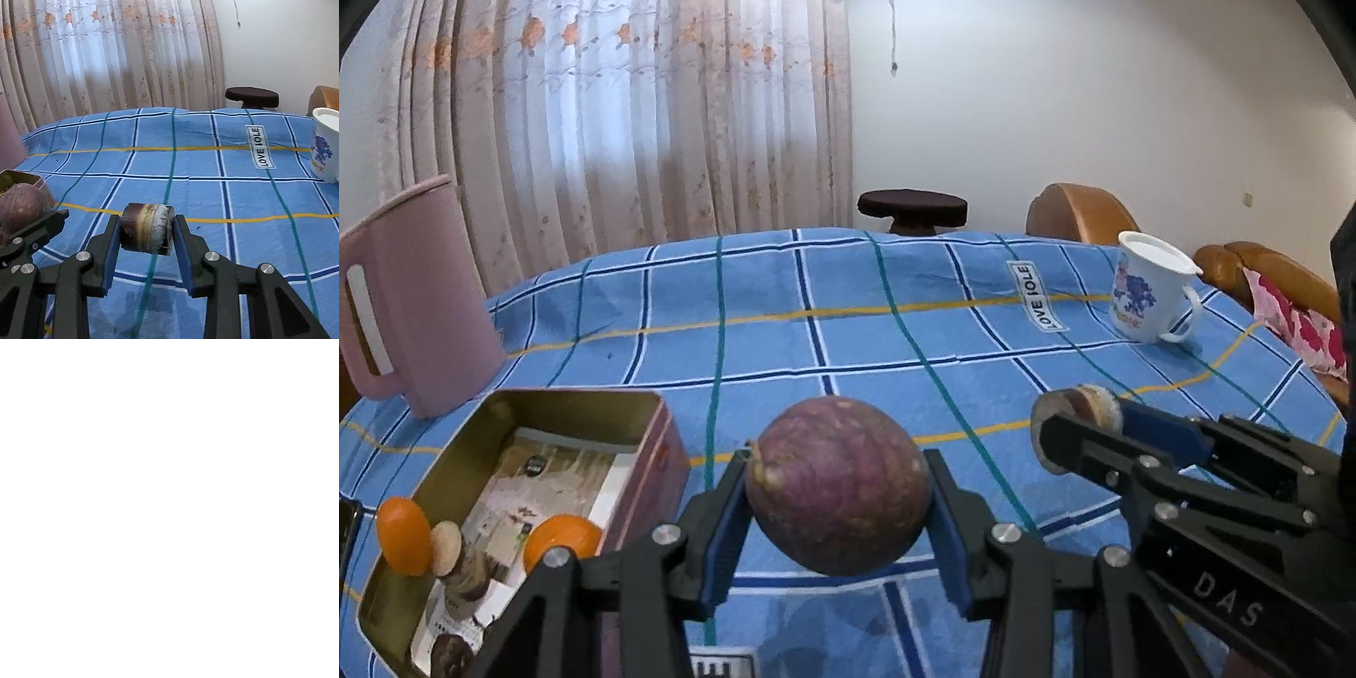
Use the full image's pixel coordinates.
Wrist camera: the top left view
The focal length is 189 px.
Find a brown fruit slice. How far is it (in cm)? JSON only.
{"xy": [146, 228], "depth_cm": 10.8}
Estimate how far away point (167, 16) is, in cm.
127.8
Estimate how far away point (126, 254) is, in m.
0.176
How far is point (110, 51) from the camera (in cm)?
112.1
